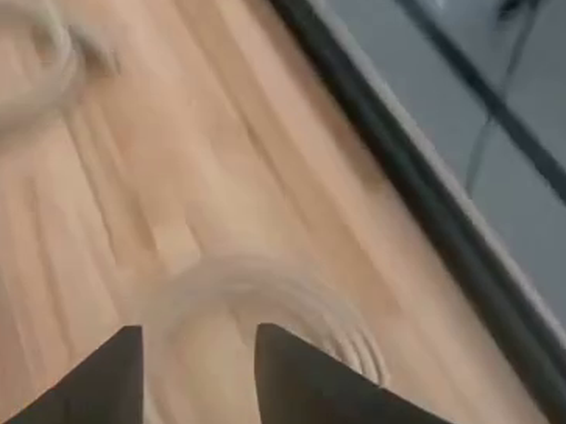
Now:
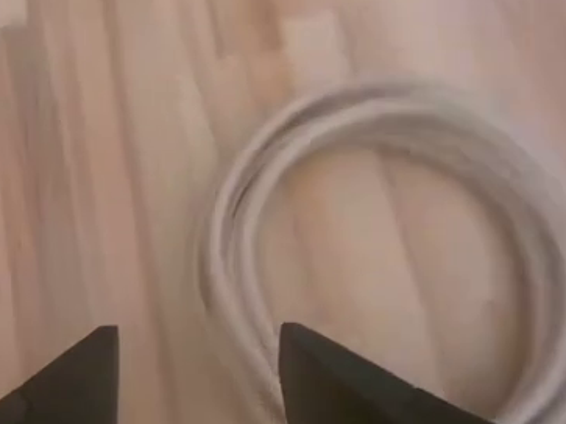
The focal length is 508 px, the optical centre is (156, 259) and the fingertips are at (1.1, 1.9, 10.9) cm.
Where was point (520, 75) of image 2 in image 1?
[308, 239]
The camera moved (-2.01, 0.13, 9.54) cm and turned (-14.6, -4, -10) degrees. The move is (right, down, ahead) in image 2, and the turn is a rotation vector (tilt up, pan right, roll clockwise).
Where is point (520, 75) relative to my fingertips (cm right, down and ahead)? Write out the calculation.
Match in image 1: (308, 239)
Lens distortion: small
With the camera's turn undone = (308, 239) rotated by (14.6, 4, 10) degrees = (367, 136)
Parallax in x = 367 - 520 = -153 px
Pixels from centre = 367 - 156 = 211 px
Depth = (focal length * move right - pixels from centre * move ahead) / parallax = (508 * (-2.01) - 211 * 9.54) / (-153) = (-1021.08 - 2012.94) / (-153) = -3034.02 / (-153) = 19.8 cm
Right of the camera ~ 14.4 cm
Down from the camera ~ -7.3 cm
Offset = (right, down, depth) - fingertips = (14.4, -7.3, 19.8) - (1.1, 1.9, 10.9) = (13.3, -9.2, 8.9) cm
Between the fingers? no
